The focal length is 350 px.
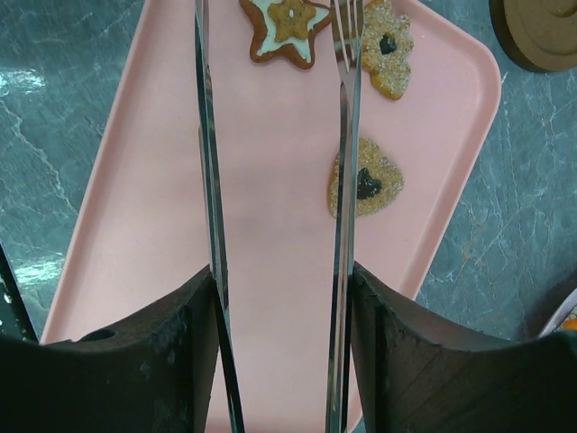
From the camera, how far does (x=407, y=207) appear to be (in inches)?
9.73

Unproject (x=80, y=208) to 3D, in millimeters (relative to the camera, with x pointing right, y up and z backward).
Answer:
(-114, 5, -193)

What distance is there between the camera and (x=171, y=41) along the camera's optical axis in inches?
7.24

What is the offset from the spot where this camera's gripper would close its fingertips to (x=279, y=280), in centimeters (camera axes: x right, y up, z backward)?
(-0.3, -2.4, -8.4)

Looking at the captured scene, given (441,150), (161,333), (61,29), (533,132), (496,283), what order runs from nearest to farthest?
(161,333), (61,29), (441,150), (533,132), (496,283)

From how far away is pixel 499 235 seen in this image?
0.281 meters

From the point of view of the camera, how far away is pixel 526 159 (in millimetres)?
270

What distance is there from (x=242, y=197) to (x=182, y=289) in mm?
115

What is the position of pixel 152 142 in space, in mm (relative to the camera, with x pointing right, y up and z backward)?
(-74, 41, -193)

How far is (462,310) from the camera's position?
28.9cm

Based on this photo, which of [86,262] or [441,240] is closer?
[86,262]

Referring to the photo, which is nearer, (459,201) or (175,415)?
(175,415)

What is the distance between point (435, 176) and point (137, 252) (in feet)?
0.662

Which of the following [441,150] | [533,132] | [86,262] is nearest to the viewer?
[86,262]

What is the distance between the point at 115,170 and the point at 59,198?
33mm

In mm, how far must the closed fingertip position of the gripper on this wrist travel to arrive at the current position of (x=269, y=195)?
76

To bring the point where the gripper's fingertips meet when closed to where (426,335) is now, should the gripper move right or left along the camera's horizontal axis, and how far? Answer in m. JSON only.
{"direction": "right", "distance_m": 0.028}

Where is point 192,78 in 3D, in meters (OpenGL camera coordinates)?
(-0.051, 0.076, -0.191)

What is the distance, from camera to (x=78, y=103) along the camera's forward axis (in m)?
0.181

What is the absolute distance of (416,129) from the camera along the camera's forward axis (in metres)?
0.235

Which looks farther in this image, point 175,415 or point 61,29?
point 61,29

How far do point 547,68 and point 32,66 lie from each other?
0.315 meters

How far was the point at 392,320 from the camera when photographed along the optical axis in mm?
79

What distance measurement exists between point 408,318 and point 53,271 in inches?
7.76

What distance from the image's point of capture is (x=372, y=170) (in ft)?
0.727

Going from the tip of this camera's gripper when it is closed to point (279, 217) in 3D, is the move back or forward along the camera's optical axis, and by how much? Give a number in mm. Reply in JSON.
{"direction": "forward", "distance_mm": 74}

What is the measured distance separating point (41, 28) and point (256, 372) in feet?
0.769
